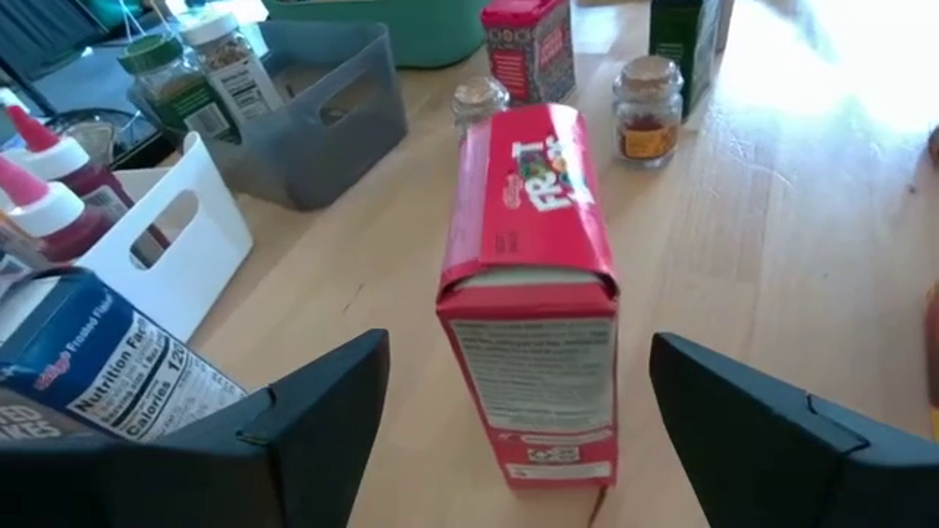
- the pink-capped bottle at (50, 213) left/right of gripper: left
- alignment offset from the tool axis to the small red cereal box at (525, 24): 2.4 cm right and 10.2 cm up
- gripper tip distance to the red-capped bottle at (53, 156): 31.3 cm
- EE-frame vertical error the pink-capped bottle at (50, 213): 0.2 cm up
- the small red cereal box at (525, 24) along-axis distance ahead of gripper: 26.2 cm
